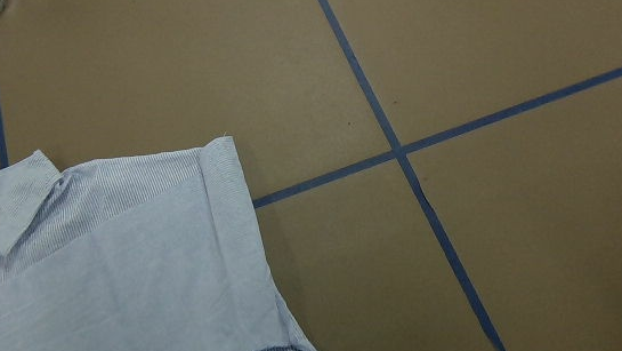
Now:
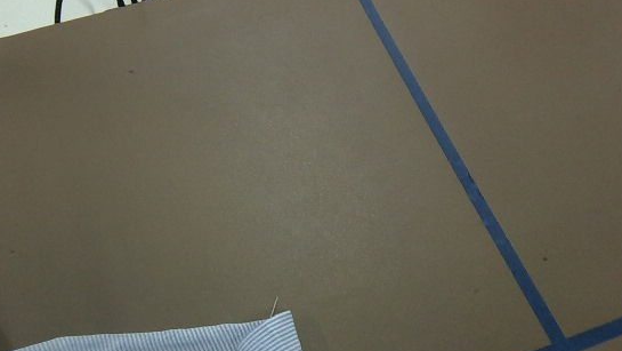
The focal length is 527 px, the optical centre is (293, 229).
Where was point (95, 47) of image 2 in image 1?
out of view
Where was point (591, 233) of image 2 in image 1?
[428, 86]
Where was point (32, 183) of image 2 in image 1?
[74, 74]
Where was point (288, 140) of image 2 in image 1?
[237, 39]
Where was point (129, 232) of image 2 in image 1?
[135, 100]
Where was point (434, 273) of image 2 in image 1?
[324, 114]
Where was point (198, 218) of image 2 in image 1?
[178, 90]
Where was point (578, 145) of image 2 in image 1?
[428, 33]
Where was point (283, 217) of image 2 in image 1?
[232, 86]
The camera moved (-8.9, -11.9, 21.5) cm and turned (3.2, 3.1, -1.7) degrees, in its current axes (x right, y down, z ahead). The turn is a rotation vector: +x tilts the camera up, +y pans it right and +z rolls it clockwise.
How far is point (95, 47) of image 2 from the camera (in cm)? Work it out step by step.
Match in image 1: out of view, so can't triangulate
Depth by eye ≈ 45.4 cm
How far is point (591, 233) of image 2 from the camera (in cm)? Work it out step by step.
Match in image 1: (428, 86)
Lens distortion: small
With the camera's turn undone = (428, 86) rotated by (-3.2, -3.1, 1.7) degrees = (400, 122)
Shift in x = 400 - 591 = -191 px
Pixels from centre = 400 - 293 = 107 px
Depth = (focal length · move right - pixels from centre · move ahead) / shift = (527 · (-8.9) - 107 · 21.5) / (-191) = (-4690.3 - 2300.5) / (-191) = -6990.8 / (-191) = 36.6 cm
